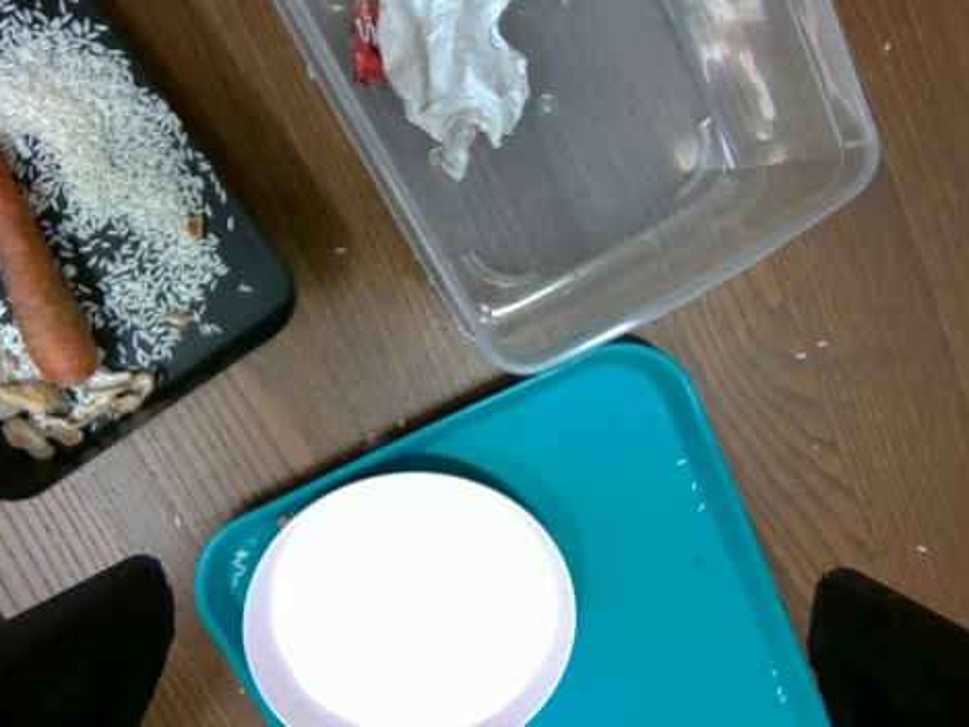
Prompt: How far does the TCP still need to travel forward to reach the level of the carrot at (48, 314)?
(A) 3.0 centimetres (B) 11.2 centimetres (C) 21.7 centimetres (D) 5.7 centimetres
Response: C

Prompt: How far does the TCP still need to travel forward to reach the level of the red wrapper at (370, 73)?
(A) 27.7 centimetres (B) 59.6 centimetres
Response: A

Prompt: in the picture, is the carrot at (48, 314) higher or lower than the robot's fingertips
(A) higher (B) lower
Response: A

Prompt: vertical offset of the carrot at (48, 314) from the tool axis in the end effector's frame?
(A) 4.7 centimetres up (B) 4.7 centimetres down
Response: B

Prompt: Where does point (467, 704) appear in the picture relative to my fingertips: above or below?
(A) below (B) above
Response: A

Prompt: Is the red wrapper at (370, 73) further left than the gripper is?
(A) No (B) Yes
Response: B

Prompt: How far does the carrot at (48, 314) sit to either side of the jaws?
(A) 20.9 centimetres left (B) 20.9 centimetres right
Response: A

